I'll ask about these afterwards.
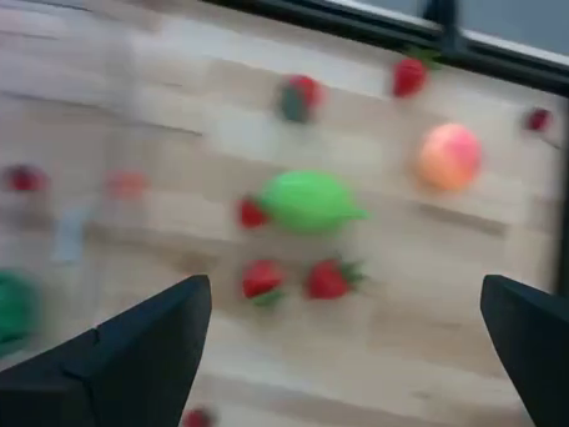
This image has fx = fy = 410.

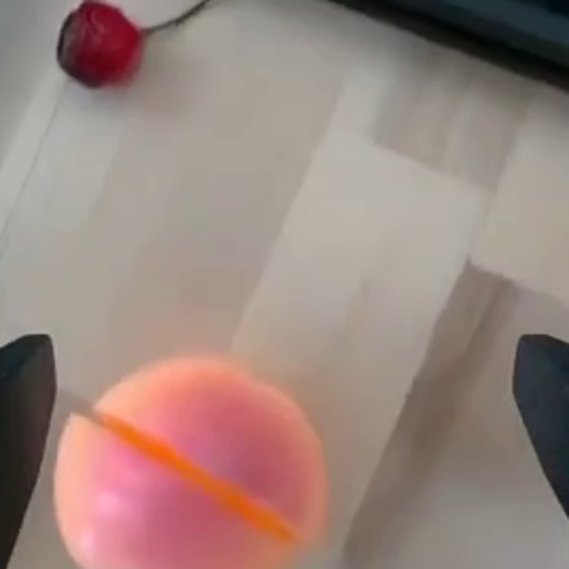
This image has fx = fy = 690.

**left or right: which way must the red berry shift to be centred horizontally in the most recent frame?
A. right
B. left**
A

